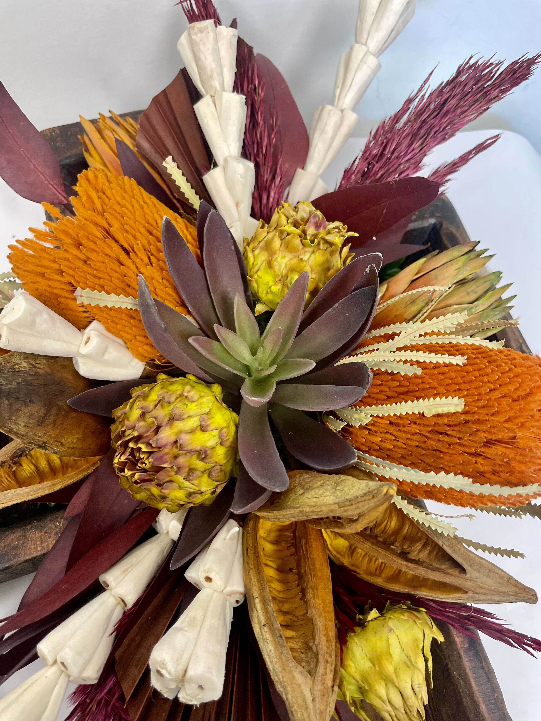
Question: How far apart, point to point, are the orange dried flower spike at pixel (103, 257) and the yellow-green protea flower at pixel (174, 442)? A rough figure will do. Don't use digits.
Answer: One hundred two millimetres.

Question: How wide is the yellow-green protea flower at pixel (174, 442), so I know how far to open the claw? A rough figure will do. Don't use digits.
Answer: Sixty-one millimetres.

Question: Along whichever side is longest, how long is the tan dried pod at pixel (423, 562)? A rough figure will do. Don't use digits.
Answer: One hundred six millimetres.

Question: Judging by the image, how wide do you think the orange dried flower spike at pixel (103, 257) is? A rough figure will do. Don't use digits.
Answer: Seventy-seven millimetres.

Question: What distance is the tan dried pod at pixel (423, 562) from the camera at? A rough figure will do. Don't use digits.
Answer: Two hundred seventy-four millimetres.

